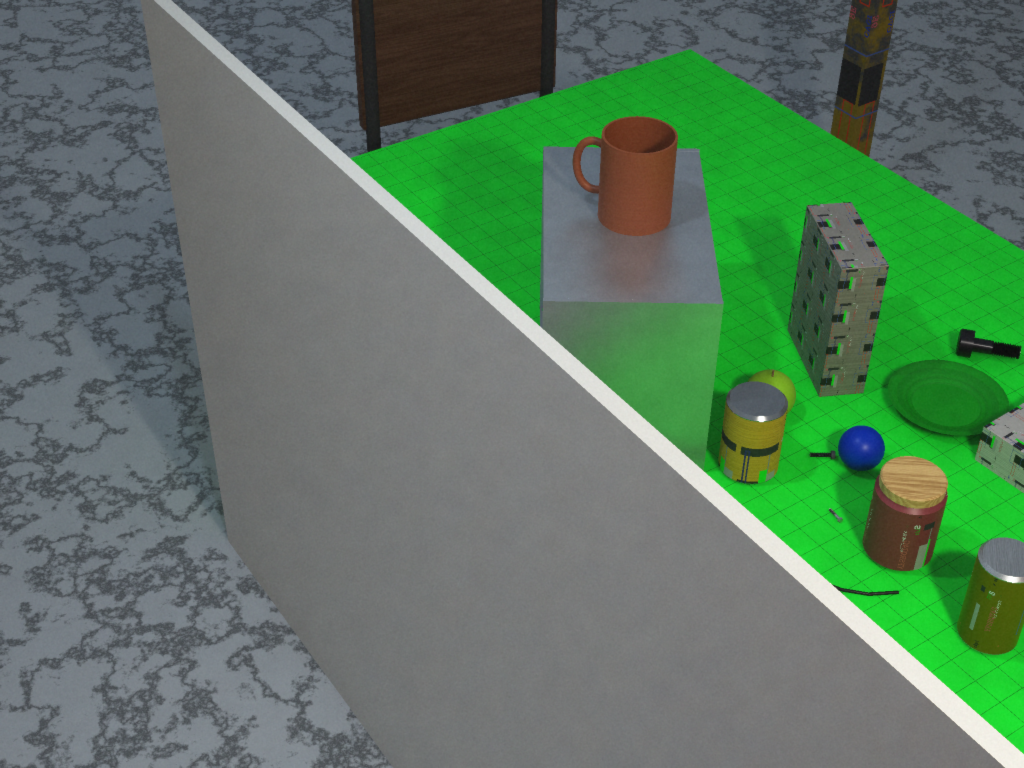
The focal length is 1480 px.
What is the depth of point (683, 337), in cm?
170.7
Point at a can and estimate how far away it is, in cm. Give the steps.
Location: (752, 432)
Edges: (745, 483), (759, 382)
Size in the image = √((759 - 745)² + (483 - 382)²) = 102 px
Physical size ≈ 12.6 cm
Distance = focal length · physical size / size in the image = 1480 · 12.6 / 102 = 182.8 cm
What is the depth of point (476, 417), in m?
1.618
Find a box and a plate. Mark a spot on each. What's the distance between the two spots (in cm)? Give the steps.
Box: at (836, 298), depth ≈ 185.4 cm
Plate: at (947, 396), depth ≈ 195.2 cm
Difference in the image plane ≈ 20.8 cm
Depth difference = 195.2 - 185.4 = 9.8 cm
Straight-line distance = √(difference in the image plane² + depth difference²) = √(20.8² + 9.8²) = 23.0 cm
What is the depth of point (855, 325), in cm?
188.6
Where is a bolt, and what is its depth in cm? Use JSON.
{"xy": [983, 346], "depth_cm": 200.3}
